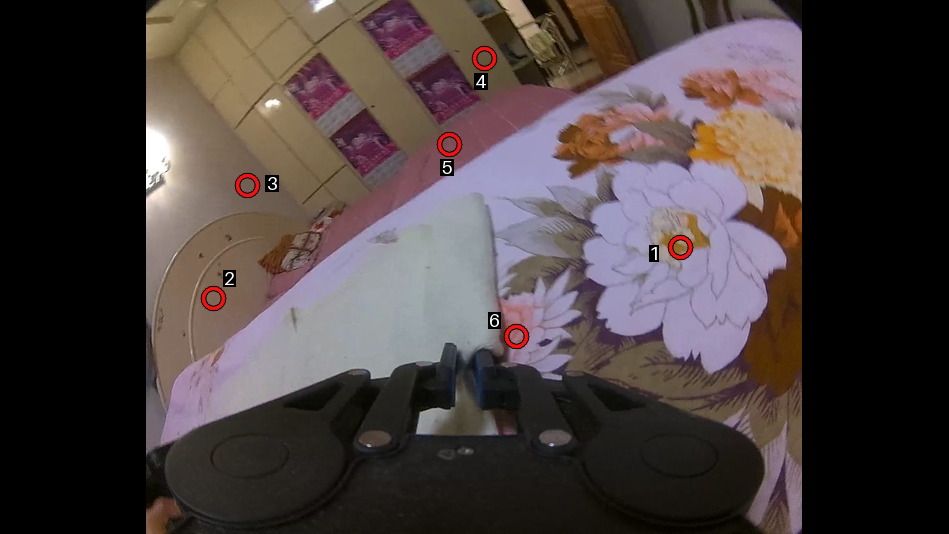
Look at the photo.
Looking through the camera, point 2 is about 4 ft away.
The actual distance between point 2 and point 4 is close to 8 ft.
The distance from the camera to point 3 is 6 ft.
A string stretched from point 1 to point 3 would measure 9 ft.
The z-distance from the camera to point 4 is 6 ft.
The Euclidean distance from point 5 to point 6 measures 5 ft.
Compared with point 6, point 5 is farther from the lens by 4 ft.
